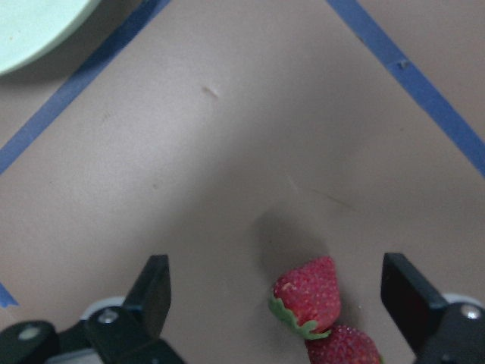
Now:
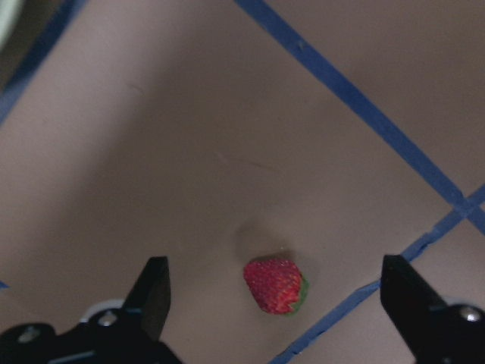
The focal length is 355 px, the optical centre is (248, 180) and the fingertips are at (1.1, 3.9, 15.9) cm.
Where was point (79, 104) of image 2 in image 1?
[146, 102]
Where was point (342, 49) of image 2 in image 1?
[450, 74]
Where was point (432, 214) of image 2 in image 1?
out of view
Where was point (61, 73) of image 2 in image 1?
[134, 66]
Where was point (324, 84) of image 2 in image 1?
[426, 111]
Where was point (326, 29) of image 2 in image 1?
[434, 51]
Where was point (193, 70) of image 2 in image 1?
[277, 78]
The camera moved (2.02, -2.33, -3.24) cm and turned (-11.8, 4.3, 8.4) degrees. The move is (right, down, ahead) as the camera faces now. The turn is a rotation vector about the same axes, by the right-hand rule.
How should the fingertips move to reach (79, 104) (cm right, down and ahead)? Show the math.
In image 1: (146, 102)
Lens distortion: small
With the camera's turn undone = (146, 102) rotated by (11.8, -4.3, -8.4) degrees = (91, 37)
Disparity in y = 37 − 104 = -67 px
Pixels from centre = 37 − 180 = -143 px
Depth = (focal length × move down − pixels from centre × move ahead) ÷ disparity = (355 × (-2.33) − (-143) × (-3.24)) ÷ (-67) = (-827.15 − 463.32) ÷ (-67) = -1290.47 ÷ (-67) = 19.3 cm
Right of the camera = (x − centre x) × depth ÷ focal length = (79 − 248) × 19.3 ÷ 355 = -9.2 cm
Down from the camera = (y − centre y) × depth ÷ focal length = (104 − 180) × 19.3 ÷ 355 = -4.1 cm
From the fingertips = (right, down, depth) − fingertips = (-9.2, -4.1, 19.3) − (1.1, 3.9, 15.9) = (-10.3, -8.0, 3.4) cm
If I closed now, would that point be between the fingertips? no
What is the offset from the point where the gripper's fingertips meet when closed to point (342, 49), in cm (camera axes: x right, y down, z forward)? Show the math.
In image 1: (450, 74)
Lens distortion: small
With the camera's turn undone = (450, 74) rotated by (11.8, -4.3, -8.4) degrees = (410, -35)
Disparity in y = -35 − 49 = -84 px
Pixels from centre = -35 − 180 = -215 px
Depth = (focal length × move down − pixels from centre × move ahead) ÷ disparity = (355 × (-2.33) − (-215) × (-3.24)) ÷ (-84) = (-827.15 − 696.6) ÷ (-84) = -1523.75 ÷ (-84) = 18.1 cm
Right of the camera = (x − centre x) × depth ÷ focal length = (342 − 248) × 18.1 ÷ 355 = 4.8 cm
Down from the camera = (y − centre y) × depth ÷ focal length = (49 − 180) × 18.1 ÷ 355 = -6.7 cm
From the fingertips = (right, down, depth) − fingertips = (4.8, -6.7, 18.1) − (1.1, 3.9, 15.9) = (3.7, -10.6, 2.2) cm
If I closed now, would that point be between the fingertips? no
